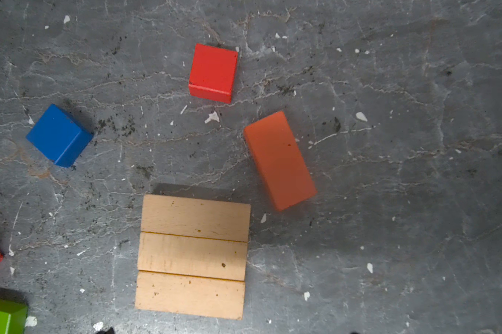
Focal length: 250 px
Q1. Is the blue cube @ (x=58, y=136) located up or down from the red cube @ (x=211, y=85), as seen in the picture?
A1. down

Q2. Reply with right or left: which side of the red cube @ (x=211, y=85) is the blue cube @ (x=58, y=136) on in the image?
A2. left

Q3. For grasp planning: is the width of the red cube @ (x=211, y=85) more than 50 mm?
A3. No.

